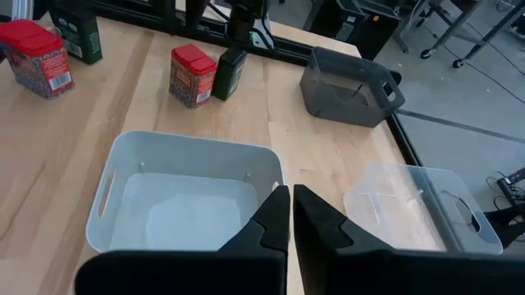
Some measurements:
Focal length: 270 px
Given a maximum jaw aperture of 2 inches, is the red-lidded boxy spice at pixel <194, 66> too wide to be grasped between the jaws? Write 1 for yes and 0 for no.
1

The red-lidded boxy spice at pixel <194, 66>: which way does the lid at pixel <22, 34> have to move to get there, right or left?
right

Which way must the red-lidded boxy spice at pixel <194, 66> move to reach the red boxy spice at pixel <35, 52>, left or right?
left

